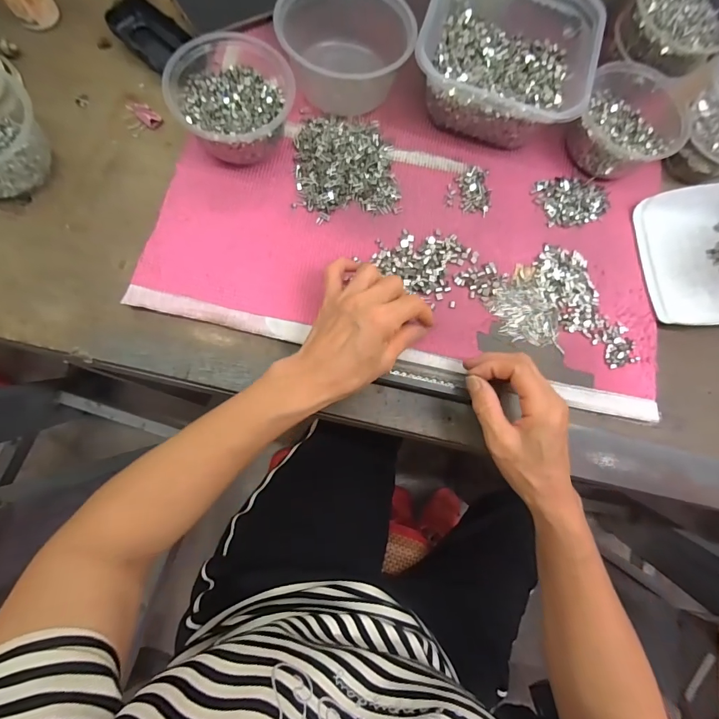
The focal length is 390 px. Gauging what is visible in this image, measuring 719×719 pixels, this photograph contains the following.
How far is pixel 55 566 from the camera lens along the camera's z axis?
0.261 metres

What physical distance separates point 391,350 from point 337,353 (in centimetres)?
5.5

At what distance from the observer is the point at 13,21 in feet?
1.380

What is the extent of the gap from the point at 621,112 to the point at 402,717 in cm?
60.9

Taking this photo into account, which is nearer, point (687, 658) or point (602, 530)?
point (687, 658)

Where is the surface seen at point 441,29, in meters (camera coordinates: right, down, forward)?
(0.088, -0.357, 0.421)

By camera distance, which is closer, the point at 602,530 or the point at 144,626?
the point at 144,626

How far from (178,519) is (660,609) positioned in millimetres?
569

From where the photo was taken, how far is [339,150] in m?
0.405

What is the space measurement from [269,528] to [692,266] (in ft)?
1.950

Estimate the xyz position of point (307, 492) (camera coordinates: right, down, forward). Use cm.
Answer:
(-7.4, 18.9, 55.3)

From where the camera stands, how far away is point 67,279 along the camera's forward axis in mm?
375

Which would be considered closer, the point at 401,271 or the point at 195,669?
the point at 195,669

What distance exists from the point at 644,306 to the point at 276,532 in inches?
20.25

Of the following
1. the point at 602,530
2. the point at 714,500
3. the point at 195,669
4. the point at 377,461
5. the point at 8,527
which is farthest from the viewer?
the point at 602,530

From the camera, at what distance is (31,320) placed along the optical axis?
1.189 feet

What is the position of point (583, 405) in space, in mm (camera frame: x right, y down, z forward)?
(222, 46, 385)

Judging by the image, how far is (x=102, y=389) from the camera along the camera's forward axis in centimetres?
99.8

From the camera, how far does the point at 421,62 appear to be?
37.0 cm

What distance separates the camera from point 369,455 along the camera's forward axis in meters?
0.593

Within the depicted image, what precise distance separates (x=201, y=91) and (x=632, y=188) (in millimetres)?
469

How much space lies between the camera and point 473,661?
51.1 centimetres

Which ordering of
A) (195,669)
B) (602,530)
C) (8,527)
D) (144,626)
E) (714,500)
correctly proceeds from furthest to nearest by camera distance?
(602,530)
(144,626)
(8,527)
(714,500)
(195,669)
